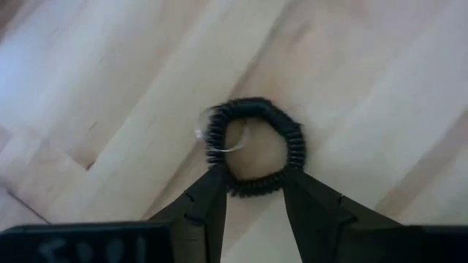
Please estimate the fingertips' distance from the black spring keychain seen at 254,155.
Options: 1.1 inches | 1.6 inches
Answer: 1.1 inches
